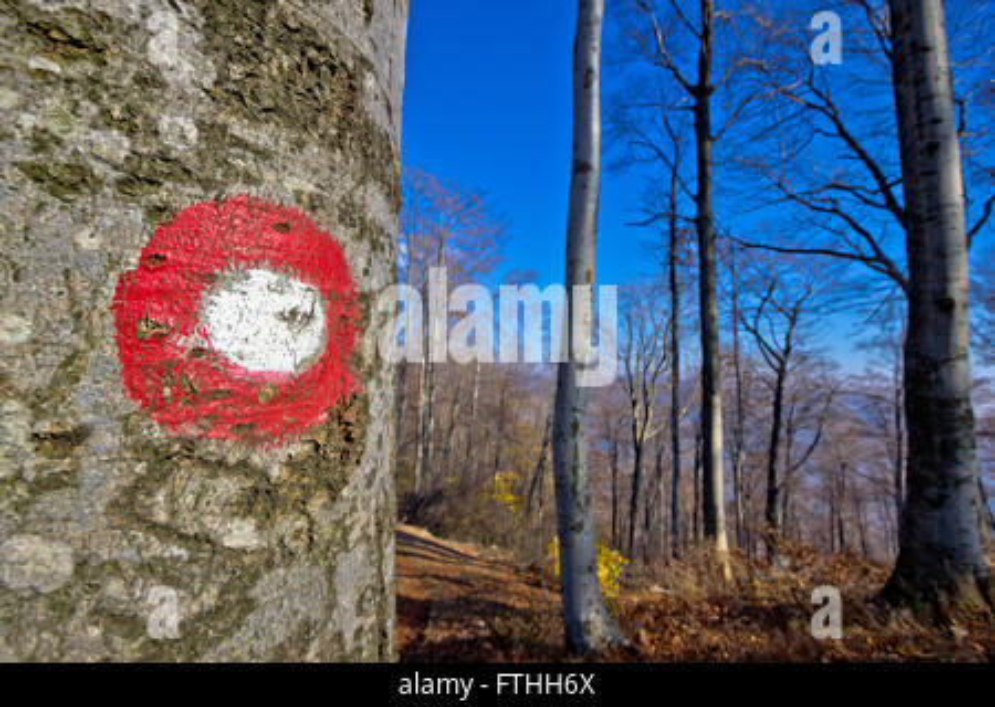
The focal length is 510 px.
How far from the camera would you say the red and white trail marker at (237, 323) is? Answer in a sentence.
The camera is 21.9 cm from the red and white trail marker at (237, 323).
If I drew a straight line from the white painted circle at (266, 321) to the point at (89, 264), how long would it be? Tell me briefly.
Around 6.9 cm.
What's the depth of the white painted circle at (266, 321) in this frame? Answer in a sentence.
The depth is 22.2 cm.
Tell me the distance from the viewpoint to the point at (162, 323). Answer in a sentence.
It's 21.2 cm away.
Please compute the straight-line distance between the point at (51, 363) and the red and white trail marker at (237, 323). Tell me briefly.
~6.9 cm
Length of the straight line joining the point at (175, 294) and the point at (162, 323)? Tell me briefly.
About 1.3 cm apart.
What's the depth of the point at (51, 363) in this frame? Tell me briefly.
20.1 cm from the camera.
